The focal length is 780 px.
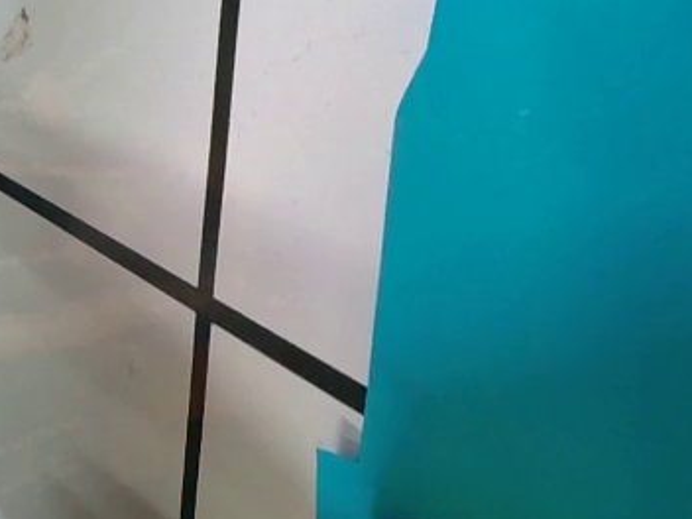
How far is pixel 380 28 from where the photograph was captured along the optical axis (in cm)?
8.6

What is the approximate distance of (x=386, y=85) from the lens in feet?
0.28

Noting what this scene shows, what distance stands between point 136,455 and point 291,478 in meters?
0.04

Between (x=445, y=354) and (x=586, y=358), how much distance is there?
0.02 m

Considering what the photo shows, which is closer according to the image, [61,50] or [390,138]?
[390,138]

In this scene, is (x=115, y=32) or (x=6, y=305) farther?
(x=6, y=305)

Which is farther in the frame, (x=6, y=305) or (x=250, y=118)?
(x=6, y=305)

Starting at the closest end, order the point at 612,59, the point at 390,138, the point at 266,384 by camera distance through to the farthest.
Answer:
the point at 612,59 → the point at 390,138 → the point at 266,384

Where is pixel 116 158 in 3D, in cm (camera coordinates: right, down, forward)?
(-3.8, -1.7, 12.9)

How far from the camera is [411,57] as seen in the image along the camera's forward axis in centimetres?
8.3

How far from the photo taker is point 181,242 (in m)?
0.12

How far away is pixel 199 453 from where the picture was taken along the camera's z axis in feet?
0.41

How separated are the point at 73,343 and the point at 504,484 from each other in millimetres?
100

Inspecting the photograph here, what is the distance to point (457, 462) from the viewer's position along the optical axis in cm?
8.2

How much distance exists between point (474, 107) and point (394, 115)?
0.045ft

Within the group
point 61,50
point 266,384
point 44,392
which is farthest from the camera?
point 44,392

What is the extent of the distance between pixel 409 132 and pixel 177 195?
48 millimetres

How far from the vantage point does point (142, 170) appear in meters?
0.12

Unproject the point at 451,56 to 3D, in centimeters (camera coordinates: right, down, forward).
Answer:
(1.0, -2.0, 7.7)

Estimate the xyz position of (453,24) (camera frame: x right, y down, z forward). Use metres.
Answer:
(0.011, -0.023, 0.077)

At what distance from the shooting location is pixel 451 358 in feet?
0.26

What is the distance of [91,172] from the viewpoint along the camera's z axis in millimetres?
136
